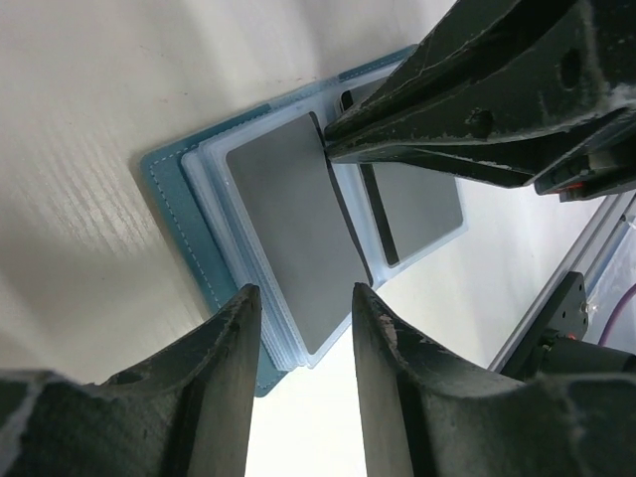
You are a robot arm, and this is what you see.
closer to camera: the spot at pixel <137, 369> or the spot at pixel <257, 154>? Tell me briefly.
The spot at pixel <137, 369> is closer to the camera.
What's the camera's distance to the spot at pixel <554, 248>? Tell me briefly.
The depth is 370 millimetres.
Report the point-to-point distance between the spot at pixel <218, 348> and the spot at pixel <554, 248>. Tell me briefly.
Roughly 359 millimetres in a straight line.
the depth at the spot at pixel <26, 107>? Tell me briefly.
Somewhere near 119 millimetres.
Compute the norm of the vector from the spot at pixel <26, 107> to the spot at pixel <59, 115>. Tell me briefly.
About 8 millimetres apart.
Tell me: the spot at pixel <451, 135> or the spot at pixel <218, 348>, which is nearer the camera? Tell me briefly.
I'd say the spot at pixel <218, 348>.
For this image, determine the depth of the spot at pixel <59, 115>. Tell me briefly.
I'd say 125 millimetres.
